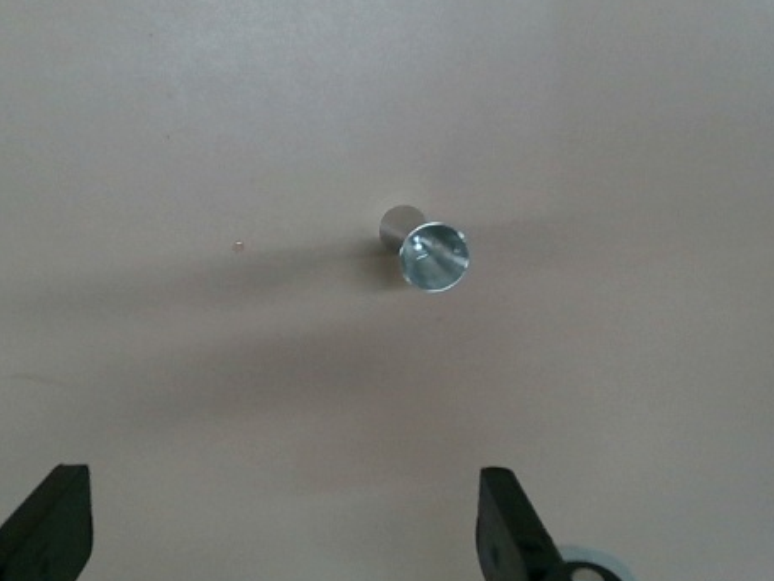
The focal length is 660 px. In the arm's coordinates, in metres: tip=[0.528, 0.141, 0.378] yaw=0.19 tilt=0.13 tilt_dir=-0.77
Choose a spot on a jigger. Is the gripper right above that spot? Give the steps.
Jigger: at (434, 256)
Going straight down, the gripper lands at: (281, 216)
Gap right in the picture ≈ 0.103 m
Gap up in the picture ≈ -0.013 m
Picture right, in the arm's axes = (cos(yaw), sin(yaw)) = (cos(0.19), sin(0.19)) = (0.982, 0.189)
Picture up, in the arm's axes = (-sin(yaw), cos(yaw)) = (-0.189, 0.982)
Move = gap right × picture right + gap up × picture up = 0.103 × (0.982, 0.189) + (-0.013) × (-0.189, 0.982) = (0.104, 0.007) m
Goal = tip + move = (0.528, 0.141) + (0.104, 0.007) = (0.632, 0.148) m
Length of the move = √(0.104² + 0.007²) = 0.104 m
Lined up (within 0.02 m)? 0.104 ≥ 0.02, so no
